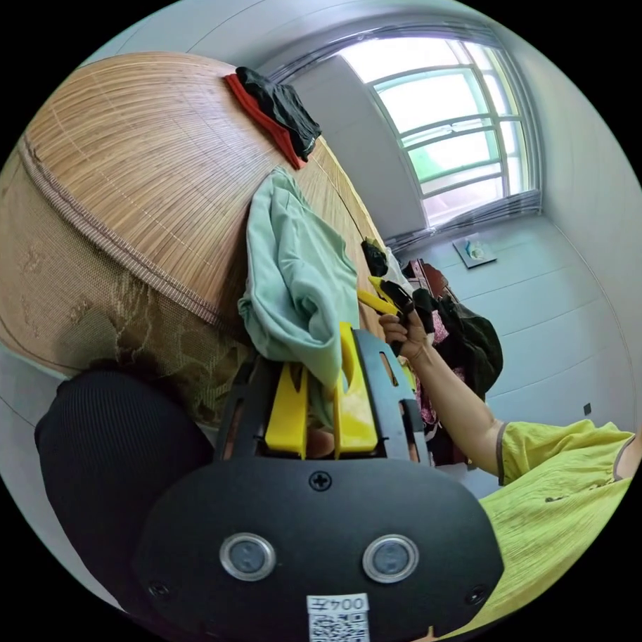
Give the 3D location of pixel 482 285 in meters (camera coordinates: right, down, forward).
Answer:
(1.736, -0.399, 1.701)

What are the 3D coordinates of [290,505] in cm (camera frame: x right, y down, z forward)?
(-0.8, 4.8, 3.8)

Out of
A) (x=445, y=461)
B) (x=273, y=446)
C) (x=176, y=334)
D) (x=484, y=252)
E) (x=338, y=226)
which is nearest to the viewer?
(x=273, y=446)

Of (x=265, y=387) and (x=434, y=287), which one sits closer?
(x=265, y=387)

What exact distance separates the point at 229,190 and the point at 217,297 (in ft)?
0.435

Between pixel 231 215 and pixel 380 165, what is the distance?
2142 millimetres

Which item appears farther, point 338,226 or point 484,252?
point 484,252

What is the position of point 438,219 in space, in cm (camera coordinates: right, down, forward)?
(149.6, -130.0, 209.8)

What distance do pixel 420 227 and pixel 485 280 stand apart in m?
1.015

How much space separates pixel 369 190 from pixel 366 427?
2341 mm

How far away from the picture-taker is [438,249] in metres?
2.206

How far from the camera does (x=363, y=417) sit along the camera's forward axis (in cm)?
6.8

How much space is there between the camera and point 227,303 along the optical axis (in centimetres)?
14.4

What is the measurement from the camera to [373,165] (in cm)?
160.2

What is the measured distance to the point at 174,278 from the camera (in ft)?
0.358

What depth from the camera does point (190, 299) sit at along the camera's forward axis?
117 mm

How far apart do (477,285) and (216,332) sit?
7.959 feet

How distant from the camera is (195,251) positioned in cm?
12.8

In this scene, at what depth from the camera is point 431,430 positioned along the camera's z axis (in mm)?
816

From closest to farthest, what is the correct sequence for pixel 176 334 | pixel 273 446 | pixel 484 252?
pixel 273 446
pixel 176 334
pixel 484 252

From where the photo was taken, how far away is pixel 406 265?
7.579 ft

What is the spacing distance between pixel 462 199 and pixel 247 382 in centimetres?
288.8

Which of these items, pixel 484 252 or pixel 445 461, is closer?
pixel 445 461
